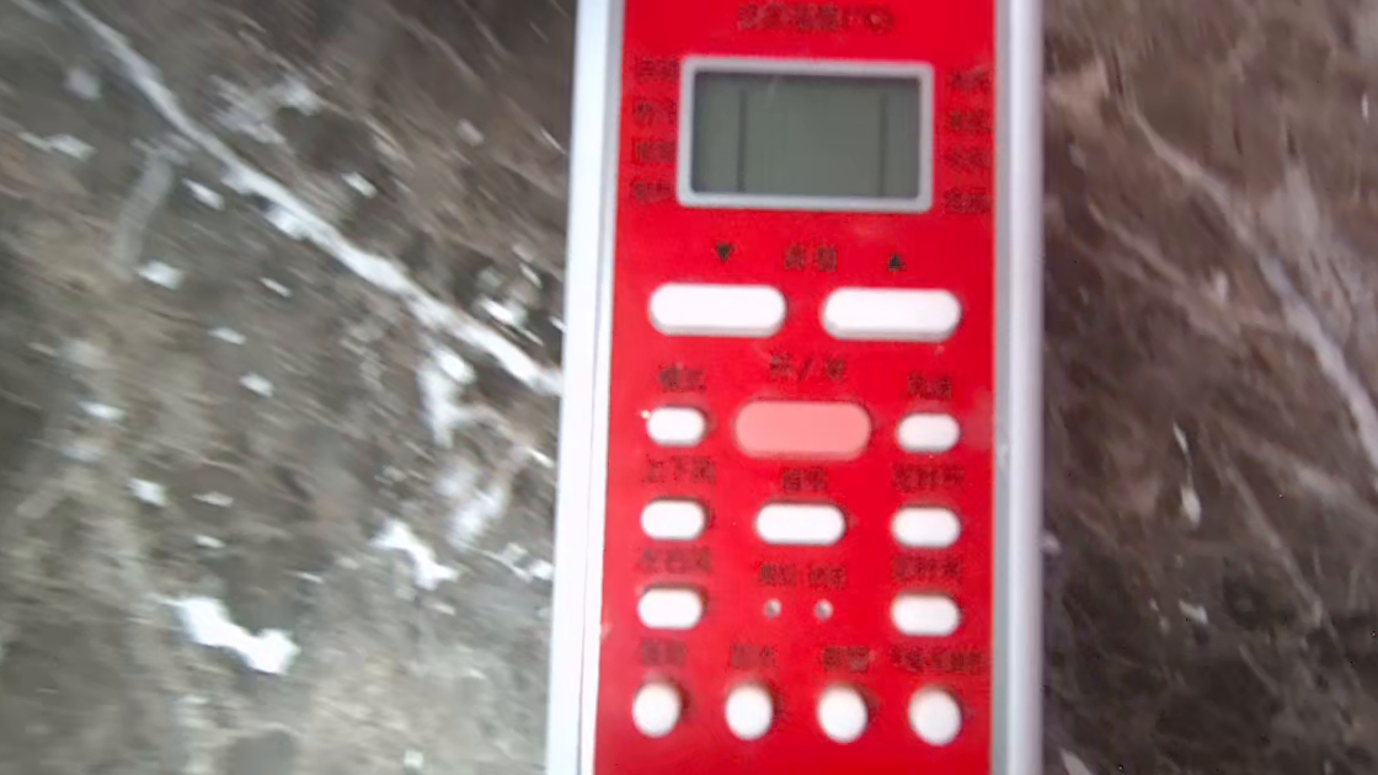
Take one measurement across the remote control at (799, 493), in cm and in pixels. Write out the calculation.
Physical size ≈ 5.2 cm
Edge pixels: (557, 493), (1039, 493)
Size in the image = 1039 - 557 = 482 px
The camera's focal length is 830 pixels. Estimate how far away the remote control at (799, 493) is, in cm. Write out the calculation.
Distance from the camera = focal length * physical size / size in the image = 830 * 5.2 / 482 = 9.0 cm
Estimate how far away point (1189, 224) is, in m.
0.183
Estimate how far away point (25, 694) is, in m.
0.188
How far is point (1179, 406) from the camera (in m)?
0.172
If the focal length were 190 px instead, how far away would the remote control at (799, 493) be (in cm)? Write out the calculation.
Distance from the camera = focal length * physical size / size in the image = 190 * 5.2 / 482 = 2.0 cm
